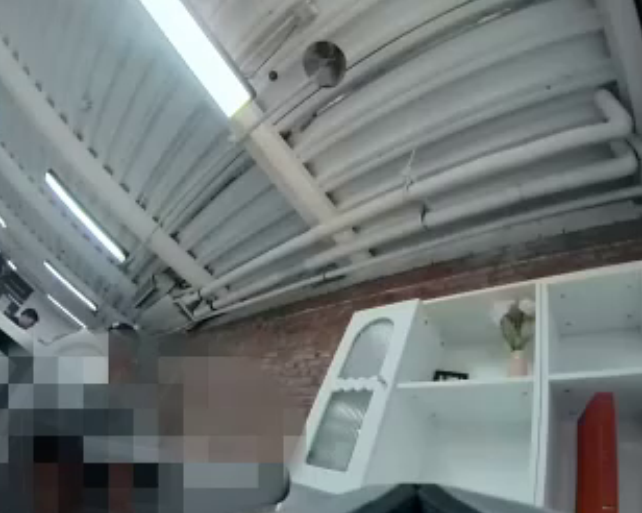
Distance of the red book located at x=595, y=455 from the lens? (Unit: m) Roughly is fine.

The red book located at x=595, y=455 sits about 0.35 meters away.

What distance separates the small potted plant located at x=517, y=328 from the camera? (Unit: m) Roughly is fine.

0.73 meters from the camera.

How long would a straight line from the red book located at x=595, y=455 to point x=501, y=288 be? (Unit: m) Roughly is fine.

The distance is about 0.55 meters.

